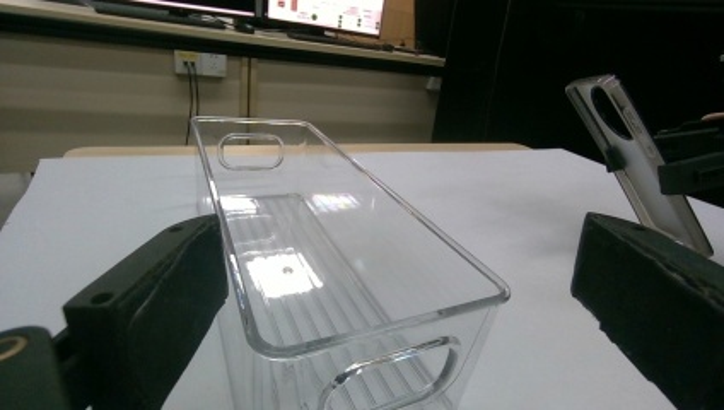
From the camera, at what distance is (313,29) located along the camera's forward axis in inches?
70.74

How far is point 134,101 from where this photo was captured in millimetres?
1278

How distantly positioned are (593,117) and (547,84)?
1.38 m

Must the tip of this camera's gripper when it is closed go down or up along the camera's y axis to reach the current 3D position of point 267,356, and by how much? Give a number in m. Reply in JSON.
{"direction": "down", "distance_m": 0.033}

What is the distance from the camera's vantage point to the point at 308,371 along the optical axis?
0.11 m

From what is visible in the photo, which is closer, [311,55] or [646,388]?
[646,388]

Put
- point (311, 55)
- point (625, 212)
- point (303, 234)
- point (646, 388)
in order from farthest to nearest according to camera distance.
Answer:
point (311, 55) > point (625, 212) > point (303, 234) > point (646, 388)

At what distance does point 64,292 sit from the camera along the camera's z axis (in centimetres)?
21.4

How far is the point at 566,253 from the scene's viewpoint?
345 mm

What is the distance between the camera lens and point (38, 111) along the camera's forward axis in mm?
1167

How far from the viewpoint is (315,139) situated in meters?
0.31

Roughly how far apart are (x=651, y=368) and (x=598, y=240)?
0.086 feet

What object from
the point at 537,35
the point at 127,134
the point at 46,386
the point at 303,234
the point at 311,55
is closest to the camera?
the point at 46,386

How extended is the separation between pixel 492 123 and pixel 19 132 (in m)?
1.73

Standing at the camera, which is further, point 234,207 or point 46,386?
point 234,207

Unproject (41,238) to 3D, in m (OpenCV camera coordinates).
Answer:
(-0.223, 0.023, 0.255)

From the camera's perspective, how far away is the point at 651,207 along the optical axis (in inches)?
11.98

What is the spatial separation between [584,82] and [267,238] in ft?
0.93

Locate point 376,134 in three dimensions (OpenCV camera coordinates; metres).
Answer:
(0.071, -0.354, 1.857)

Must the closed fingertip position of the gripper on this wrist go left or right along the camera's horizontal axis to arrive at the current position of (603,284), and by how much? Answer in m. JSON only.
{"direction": "right", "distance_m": 0.043}

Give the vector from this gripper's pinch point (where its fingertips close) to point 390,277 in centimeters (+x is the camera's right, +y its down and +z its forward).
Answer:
(0.7, 3.6, 10.9)

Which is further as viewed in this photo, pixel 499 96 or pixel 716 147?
pixel 499 96

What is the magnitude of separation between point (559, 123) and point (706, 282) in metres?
1.62

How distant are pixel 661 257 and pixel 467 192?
0.39m

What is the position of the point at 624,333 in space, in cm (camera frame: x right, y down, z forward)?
(5.4, 2.6, 7.5)

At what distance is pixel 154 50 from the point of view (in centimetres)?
124.5

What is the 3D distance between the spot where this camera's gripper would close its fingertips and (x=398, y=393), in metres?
0.11
